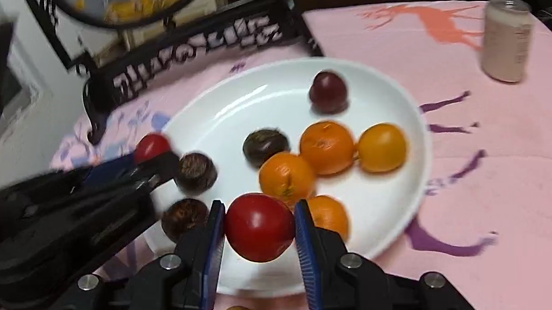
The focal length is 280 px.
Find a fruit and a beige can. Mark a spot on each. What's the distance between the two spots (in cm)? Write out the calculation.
Fruit: at (259, 223), depth ≈ 10.9 cm
Beige can: at (497, 65), depth ≈ 22.4 cm
Difference across the image ≈ 28.9 cm
Depth difference = 22.4 − 10.9 = 11.5 cm
Distance = √(difference across the image² + depth difference²) = √(28.9² + 11.5²) = 31.1 cm
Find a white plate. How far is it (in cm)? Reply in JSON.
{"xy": [269, 95], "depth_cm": 31.9}
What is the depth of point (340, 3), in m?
0.957
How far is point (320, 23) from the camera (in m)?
0.452
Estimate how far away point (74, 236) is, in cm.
7.4
